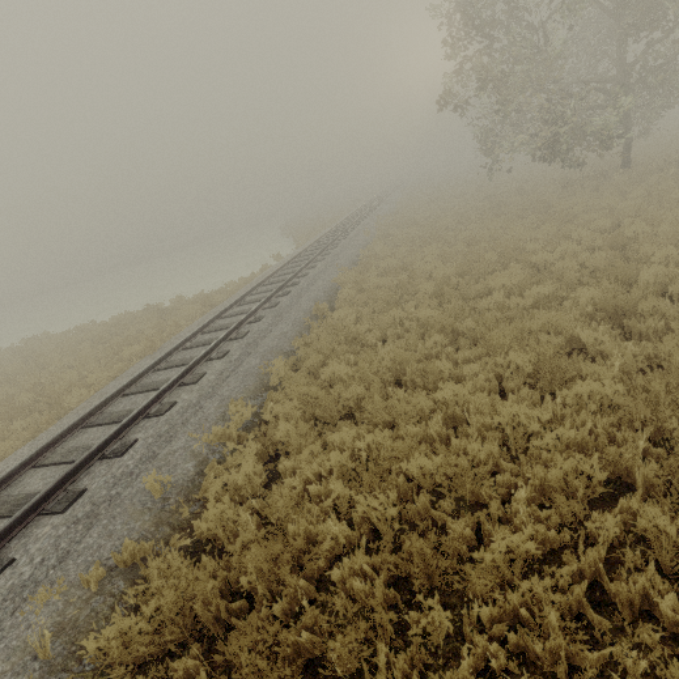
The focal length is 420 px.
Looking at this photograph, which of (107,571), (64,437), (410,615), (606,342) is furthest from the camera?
(64,437)

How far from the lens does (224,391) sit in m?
8.76

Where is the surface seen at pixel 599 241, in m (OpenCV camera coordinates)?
(6.93, -2.58, 10.99)

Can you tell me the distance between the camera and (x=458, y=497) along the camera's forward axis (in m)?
4.93

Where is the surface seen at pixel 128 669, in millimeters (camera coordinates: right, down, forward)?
(-2059, 3239, 4004)

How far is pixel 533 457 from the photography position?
5000mm

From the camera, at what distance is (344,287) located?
46.4 feet

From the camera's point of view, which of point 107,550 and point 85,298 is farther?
point 85,298

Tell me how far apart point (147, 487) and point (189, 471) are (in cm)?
81

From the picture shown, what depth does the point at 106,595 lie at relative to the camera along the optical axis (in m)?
4.58

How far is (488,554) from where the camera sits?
3438mm

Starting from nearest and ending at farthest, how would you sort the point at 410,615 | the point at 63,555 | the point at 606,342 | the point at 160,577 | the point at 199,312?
the point at 410,615 → the point at 160,577 → the point at 63,555 → the point at 606,342 → the point at 199,312

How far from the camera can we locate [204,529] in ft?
16.1

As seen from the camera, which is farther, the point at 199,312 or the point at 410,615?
the point at 199,312

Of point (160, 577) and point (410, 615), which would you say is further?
point (160, 577)

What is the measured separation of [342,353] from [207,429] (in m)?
3.24

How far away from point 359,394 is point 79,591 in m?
4.69

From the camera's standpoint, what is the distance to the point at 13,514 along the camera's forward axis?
622 centimetres

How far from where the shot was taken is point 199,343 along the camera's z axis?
12.0m

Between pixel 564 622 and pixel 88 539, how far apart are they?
221 inches

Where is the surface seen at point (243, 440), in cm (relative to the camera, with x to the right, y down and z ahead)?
(-160, 172, 707)
